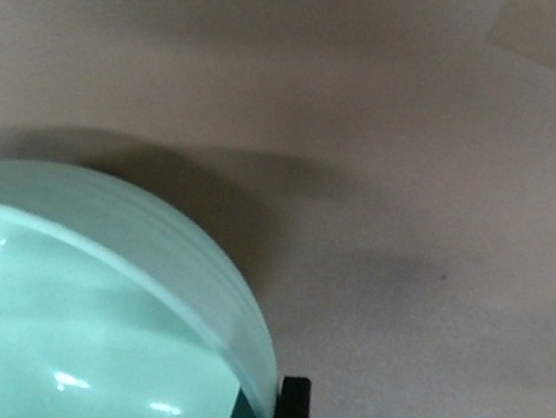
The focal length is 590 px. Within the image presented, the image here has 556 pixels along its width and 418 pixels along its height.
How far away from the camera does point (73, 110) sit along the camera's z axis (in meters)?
0.17

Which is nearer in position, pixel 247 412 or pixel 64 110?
pixel 247 412

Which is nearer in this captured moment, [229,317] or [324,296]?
[229,317]

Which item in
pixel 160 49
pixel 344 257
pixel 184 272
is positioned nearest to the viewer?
pixel 184 272

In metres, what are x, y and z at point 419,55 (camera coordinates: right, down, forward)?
(0.034, -0.037, 0.138)

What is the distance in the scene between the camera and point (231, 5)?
0.465 feet

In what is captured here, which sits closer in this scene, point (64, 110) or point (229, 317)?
point (229, 317)

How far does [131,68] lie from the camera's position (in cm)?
15.6

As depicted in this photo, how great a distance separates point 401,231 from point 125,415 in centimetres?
10.7

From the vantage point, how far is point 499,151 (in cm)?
14.6

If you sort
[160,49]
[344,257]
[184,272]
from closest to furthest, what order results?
[184,272], [160,49], [344,257]

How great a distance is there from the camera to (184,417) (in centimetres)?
19.0

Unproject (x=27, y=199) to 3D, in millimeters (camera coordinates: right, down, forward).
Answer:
(-50, -2, 121)

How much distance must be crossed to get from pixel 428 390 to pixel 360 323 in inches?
1.40

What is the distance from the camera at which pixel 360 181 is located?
0.521 feet

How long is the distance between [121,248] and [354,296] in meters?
0.08

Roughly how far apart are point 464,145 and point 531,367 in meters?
0.08

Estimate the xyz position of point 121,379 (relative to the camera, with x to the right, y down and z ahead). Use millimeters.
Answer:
(-50, 55, 192)

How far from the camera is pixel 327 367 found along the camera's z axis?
0.20 m

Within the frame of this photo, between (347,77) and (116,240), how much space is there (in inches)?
2.69

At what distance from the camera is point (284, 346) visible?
0.20 metres

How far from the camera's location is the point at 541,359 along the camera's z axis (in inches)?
6.99

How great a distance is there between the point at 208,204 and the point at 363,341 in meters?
0.07
